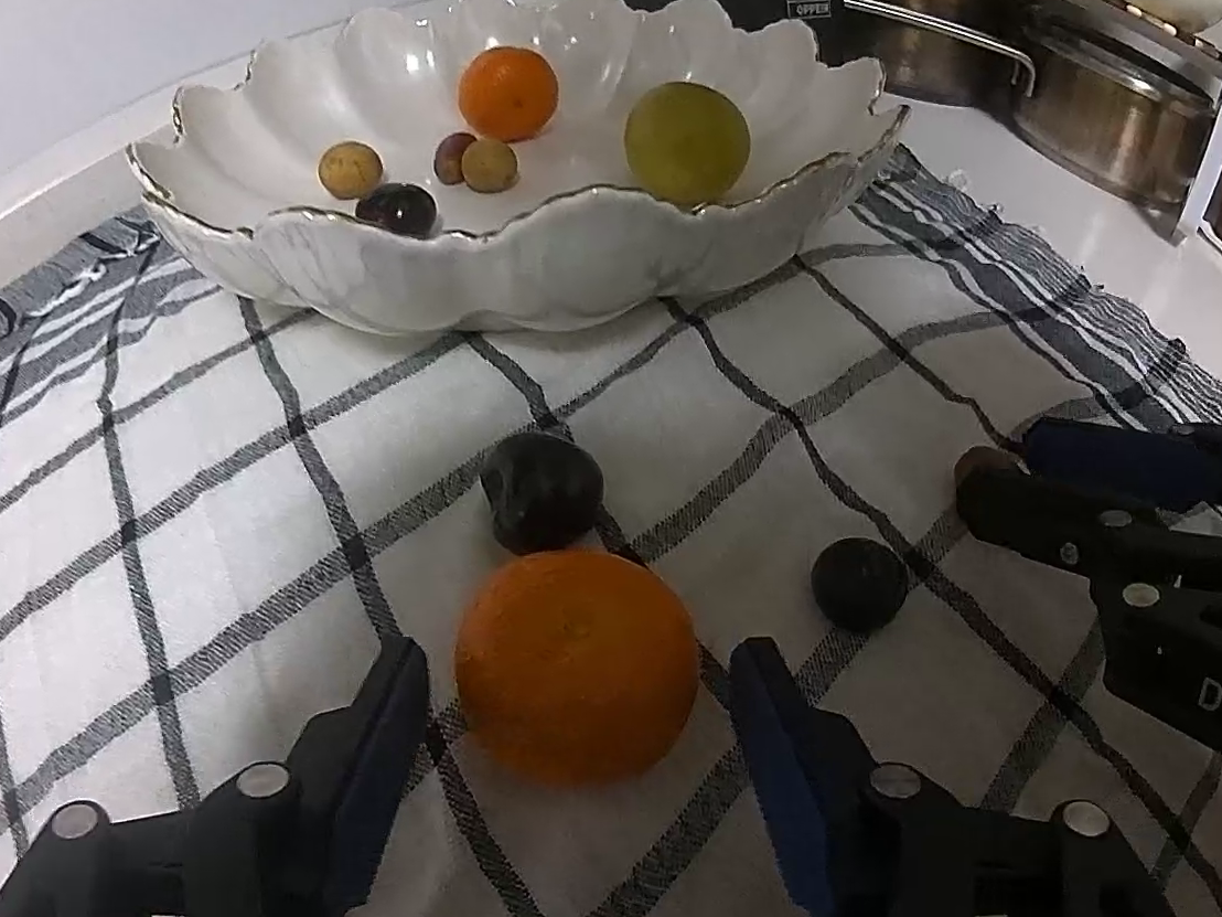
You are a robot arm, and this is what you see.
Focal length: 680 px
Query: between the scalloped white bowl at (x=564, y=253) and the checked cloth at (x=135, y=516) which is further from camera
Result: I'd go with the checked cloth.
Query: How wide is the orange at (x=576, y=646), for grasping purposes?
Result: 42 millimetres
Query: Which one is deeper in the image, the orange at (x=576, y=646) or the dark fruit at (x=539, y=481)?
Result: The farther one is the dark fruit.
